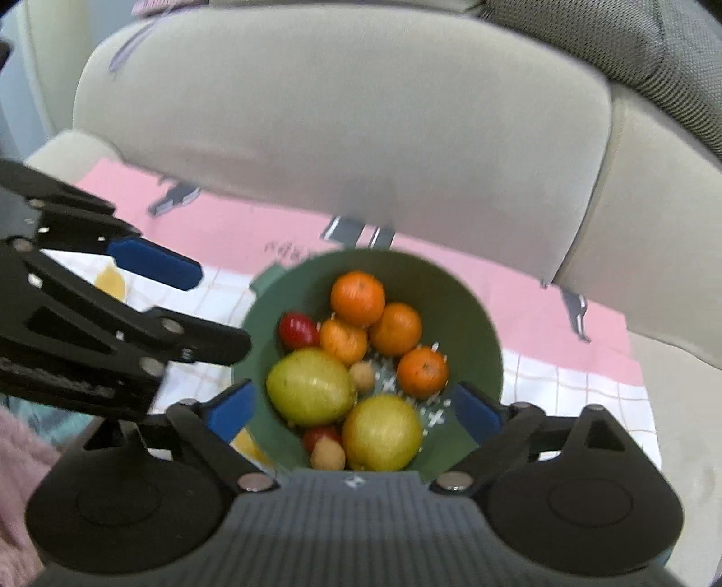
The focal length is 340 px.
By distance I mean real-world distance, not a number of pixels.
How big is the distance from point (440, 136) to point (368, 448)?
324mm

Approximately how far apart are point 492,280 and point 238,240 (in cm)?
30.6

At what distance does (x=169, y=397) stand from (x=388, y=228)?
31.7 cm

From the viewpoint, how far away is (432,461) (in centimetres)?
21.3

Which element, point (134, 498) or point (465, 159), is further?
point (465, 159)

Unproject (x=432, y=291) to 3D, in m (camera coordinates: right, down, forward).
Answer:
(0.061, -0.013, 0.277)

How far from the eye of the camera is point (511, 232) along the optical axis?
14.72 inches

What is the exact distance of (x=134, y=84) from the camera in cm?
38.0

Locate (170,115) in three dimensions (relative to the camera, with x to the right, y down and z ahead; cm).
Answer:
(-29.1, -29.3, 39.9)

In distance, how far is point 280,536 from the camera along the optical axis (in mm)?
39

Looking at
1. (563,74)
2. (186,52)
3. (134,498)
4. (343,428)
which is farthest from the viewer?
(186,52)

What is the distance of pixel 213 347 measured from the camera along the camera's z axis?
0.115 m

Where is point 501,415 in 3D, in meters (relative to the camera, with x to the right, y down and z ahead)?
(0.045, 0.035, 0.096)

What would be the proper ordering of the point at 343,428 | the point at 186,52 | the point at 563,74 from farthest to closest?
the point at 186,52
the point at 563,74
the point at 343,428

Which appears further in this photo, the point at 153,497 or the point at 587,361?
the point at 587,361

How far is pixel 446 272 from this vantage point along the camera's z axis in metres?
0.260

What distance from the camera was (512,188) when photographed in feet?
1.134

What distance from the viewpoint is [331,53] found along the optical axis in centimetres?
31.7

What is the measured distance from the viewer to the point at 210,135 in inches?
15.90

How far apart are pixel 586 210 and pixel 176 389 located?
490 mm

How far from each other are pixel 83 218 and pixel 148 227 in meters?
0.307

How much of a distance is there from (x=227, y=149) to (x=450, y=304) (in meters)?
0.367

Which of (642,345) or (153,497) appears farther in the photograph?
(642,345)
